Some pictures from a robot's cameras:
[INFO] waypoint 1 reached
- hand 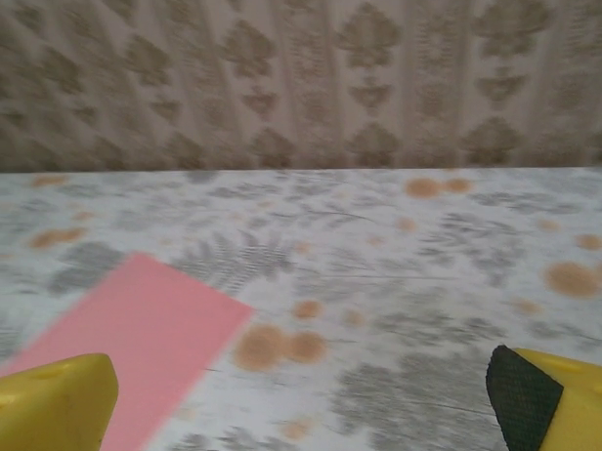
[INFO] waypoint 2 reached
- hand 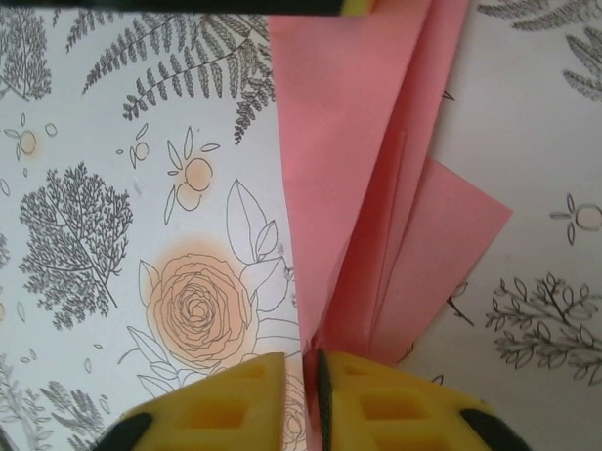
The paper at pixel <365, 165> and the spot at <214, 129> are 50 mm apart.
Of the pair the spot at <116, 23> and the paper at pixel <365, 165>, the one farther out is the spot at <116, 23>.
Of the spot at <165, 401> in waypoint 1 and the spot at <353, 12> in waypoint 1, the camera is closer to the spot at <165, 401> in waypoint 1.
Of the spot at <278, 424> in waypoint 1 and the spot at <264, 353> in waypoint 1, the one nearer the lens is the spot at <278, 424> in waypoint 1.
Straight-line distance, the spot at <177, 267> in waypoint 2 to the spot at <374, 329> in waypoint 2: 67 mm.
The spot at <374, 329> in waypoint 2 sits 102 mm from the camera.
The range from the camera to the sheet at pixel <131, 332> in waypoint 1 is 377 mm.
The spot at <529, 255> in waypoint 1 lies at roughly 365 mm from the camera.
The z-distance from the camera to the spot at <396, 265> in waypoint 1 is 384 mm.
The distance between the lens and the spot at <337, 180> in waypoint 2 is 104 mm.
